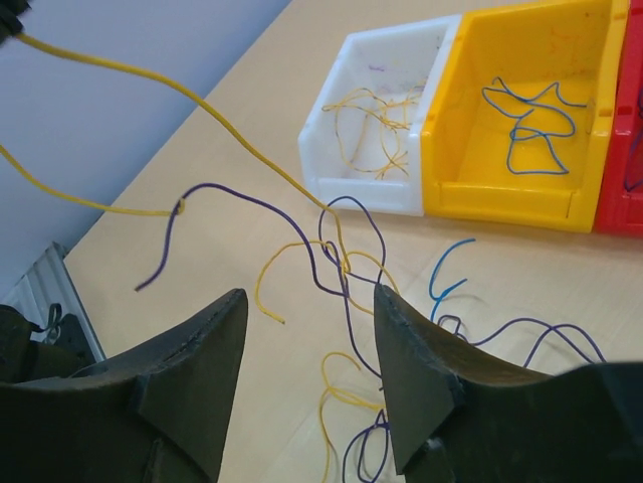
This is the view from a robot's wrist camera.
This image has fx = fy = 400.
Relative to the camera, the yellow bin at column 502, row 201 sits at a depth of 290mm.
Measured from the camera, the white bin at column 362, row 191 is 356mm away.
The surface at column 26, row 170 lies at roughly 600mm from the camera.
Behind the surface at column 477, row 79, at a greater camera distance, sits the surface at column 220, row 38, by 318mm.
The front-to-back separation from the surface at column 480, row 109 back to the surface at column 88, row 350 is 102mm.
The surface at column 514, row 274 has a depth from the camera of 303mm.
